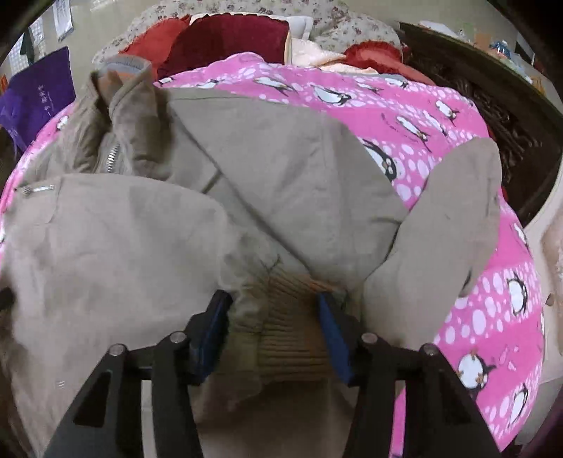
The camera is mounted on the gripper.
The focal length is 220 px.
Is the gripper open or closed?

The gripper is open.

What's the camera depth reading for the spot at pixel <92, 250>? A rough figure will do.

104 millimetres.

Find the distance between the collar at <134, 110> and the camera. A rough figure will do.

105 millimetres.

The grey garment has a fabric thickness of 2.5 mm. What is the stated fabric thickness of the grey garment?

The stated fabric thickness of the grey garment is 2.5 mm.

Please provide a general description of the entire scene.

A grey zippered garment is spread out on a bright pink bed covering patterned with penguins and pale spots. Two dark gripper fingers extend from the bottom of the view toward a ribbed, bunched part of the fabric. Red cushions or folded fabrics and a dark wooden piece of furniture are visible in the background.

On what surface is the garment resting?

A bed with a pink, penguin-patterned cover.

